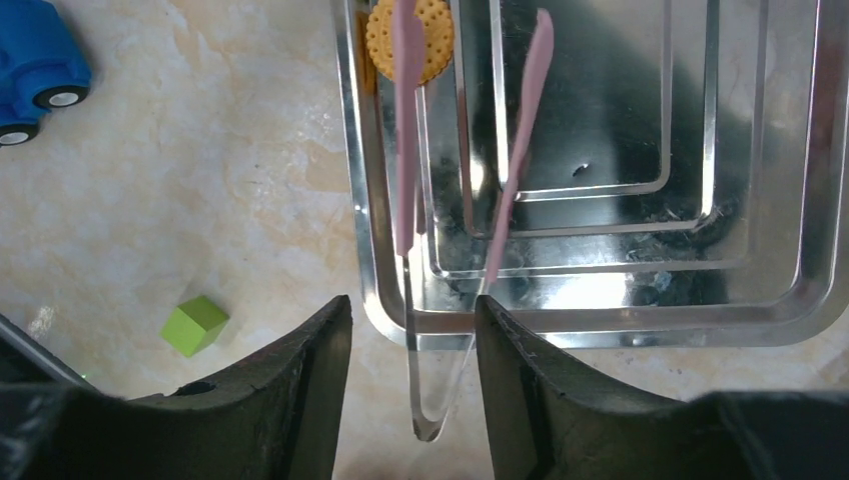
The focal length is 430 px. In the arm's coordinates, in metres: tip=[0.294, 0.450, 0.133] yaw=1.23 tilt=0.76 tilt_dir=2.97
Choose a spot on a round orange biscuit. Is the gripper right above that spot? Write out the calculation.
Round orange biscuit: pixel (435, 39)
Going straight down, the gripper lands at: (445, 254)
Gap right in the picture ≈ -0.005 m
Gap up in the picture ≈ 0.116 m
Picture right, in the arm's axes = (cos(yaw), sin(yaw)) = (cos(1.23), sin(1.23)) = (0.334, 0.942)
Picture up, in the arm's axes = (-sin(yaw), cos(yaw)) = (-0.942, 0.334)
Move = gap right × picture right + gap up × picture up = -0.005 × (0.334, 0.942) + 0.116 × (-0.942, 0.334) = (-0.111, 0.034) m
Target = tip + move = (0.294, 0.450) + (-0.111, 0.034) = (0.183, 0.484) m
Length of the move = √((-0.111)² + 0.034²) = 0.116 m
Lined up (within 0.02 m)? 0.116 ≥ 0.02, so no
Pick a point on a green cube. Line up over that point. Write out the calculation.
Green cube: pixel (195, 322)
Going straight down, the gripper lands at: (445, 254)
Gap right in the picture ≈ -0.152 m
Gap up in the picture ≈ -0.043 m
Picture right, in the arm's axes = (cos(yaw), sin(yaw)) = (cos(1.23), sin(1.23)) = (0.334, 0.942)
Picture up, in the arm's axes = (-sin(yaw), cos(yaw)) = (-0.942, 0.334)
Move = gap right × picture right + gap up × picture up = -0.152 × (0.334, 0.942) + (-0.043) × (-0.942, 0.334) = (-0.010, -0.158) m
Target = tip + move = (0.294, 0.450) + (-0.010, -0.158) = (0.284, 0.292) m
Length of the move = √((-0.010)² + (-0.158)²) = 0.158 m
Lined up before moving (within 0.02 m)? 0.158 ≥ 0.02, so no
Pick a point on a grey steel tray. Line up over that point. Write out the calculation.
Grey steel tray: pixel (676, 249)
Going straight down, the gripper lands at: (445, 254)
Gap right in the picture ≈ 0.127 m
Gap up in the picture ≈ 0.006 m
Picture right, in the arm's axes = (cos(yaw), sin(yaw)) = (cos(1.23), sin(1.23)) = (0.334, 0.942)
Picture up, in the arm's axes = (-sin(yaw), cos(yaw)) = (-0.942, 0.334)
Move = gap right × picture right + gap up × picture up = 0.127 × (0.334, 0.942) + 0.006 × (-0.942, 0.334) = (0.037, 0.122) m
Target = tip + move = (0.294, 0.450) + (0.037, 0.122) = (0.331, 0.572) m
Length of the move = √(0.037² + 0.122²) = 0.127 m
Lined up before moving (within 0.02 m)? 0.127 ≥ 0.02, so no
